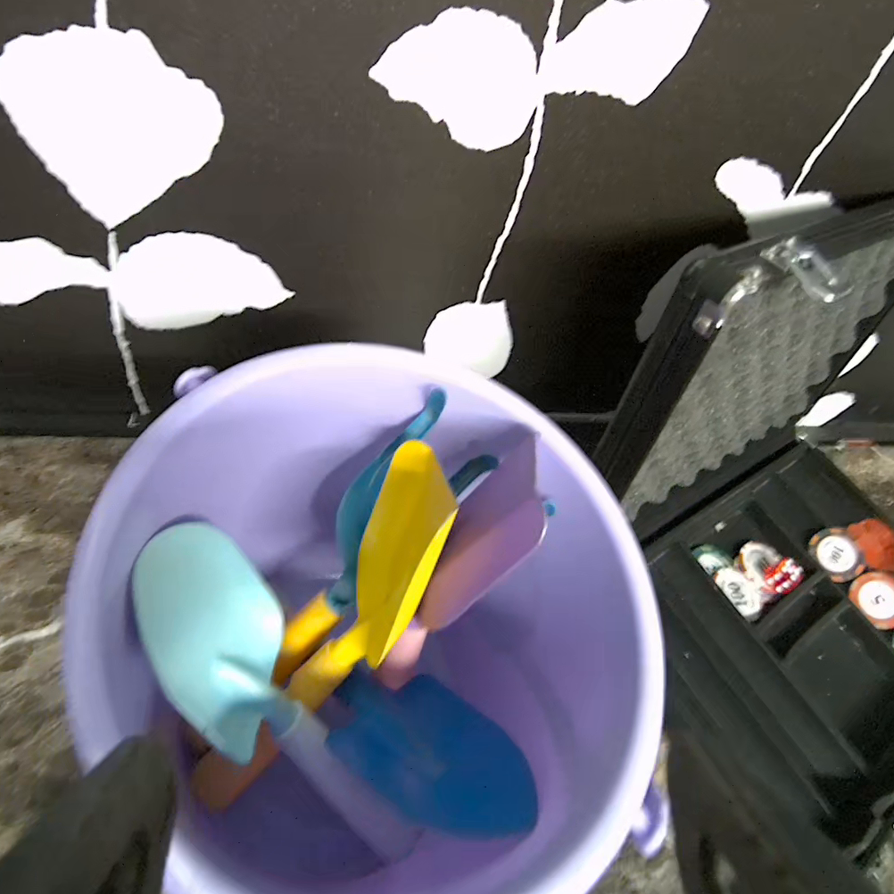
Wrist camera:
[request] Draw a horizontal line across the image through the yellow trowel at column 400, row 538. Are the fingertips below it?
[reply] Yes.
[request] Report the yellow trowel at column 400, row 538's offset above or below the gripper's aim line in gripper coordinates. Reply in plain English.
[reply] In gripper coordinates, the vertical correction needed to align with the yellow trowel at column 400, row 538 is 70 millimetres down.
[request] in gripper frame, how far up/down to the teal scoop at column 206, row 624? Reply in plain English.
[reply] In the gripper's frame, the vertical correction needed to align with the teal scoop at column 206, row 624 is 84 millimetres down.
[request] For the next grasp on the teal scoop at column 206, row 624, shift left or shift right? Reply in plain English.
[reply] It's left for the teal scoop at column 206, row 624.
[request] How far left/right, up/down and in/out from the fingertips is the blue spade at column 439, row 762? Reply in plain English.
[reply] 9 millimetres to the right, 137 millimetres down and 96 millimetres forward to reach the blue spade at column 439, row 762.
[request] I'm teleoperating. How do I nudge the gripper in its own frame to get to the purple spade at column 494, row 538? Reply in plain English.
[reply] The fingertips will meet the purple spade at column 494, row 538 after a gripper-frame move of 30 millimetres to the right, 55 millimetres down and 126 millimetres forward.
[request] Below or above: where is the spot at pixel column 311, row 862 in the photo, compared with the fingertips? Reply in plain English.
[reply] In the photo, the spot at pixel column 311, row 862 is below the fingertips.
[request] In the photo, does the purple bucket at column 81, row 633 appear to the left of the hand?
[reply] Yes
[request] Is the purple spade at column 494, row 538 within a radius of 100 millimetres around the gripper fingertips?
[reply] No
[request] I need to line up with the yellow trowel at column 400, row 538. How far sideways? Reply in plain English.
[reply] Just about 7 millimetres to the left.
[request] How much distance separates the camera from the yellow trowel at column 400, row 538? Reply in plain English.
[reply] Depth: 256 millimetres.
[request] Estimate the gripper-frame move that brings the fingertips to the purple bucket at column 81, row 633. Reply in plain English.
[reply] The TCP reaches the purple bucket at column 81, row 633 after a tool-frame translation of 101 millimetres to the left, 47 millimetres down and 71 millimetres forward.
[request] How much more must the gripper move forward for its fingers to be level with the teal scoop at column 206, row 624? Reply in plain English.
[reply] 112 millimetres along the approach axis.
